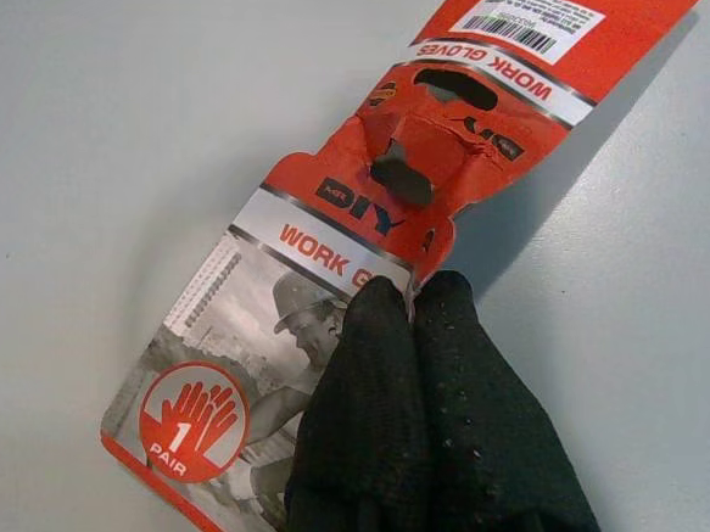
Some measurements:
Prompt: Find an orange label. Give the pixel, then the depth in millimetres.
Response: (x=454, y=152), 103 millimetres

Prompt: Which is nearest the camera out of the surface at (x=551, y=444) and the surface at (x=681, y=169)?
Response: the surface at (x=551, y=444)

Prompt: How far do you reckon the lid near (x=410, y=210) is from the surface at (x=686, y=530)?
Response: not in frame

